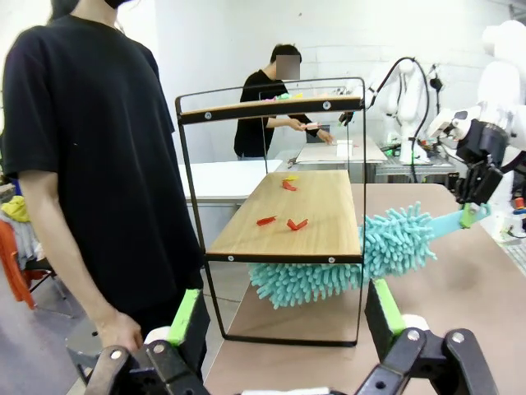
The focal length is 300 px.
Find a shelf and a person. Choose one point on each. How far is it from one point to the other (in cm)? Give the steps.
Shelf: pixel (288, 210), depth ≈ 48.9 cm
Person: pixel (91, 148), depth ≈ 42.3 cm
Offset across the image ≈ 34.0 cm
Depth offset = 48.9 - 42.3 = 6.6 cm
Distance = sqrt(offset across the image^2 + depth offset^2) = sqrt(34.0^2 + 6.6^2) = 34.6 cm
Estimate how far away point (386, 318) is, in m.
0.106
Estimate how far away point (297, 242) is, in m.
0.383
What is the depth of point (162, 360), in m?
0.090
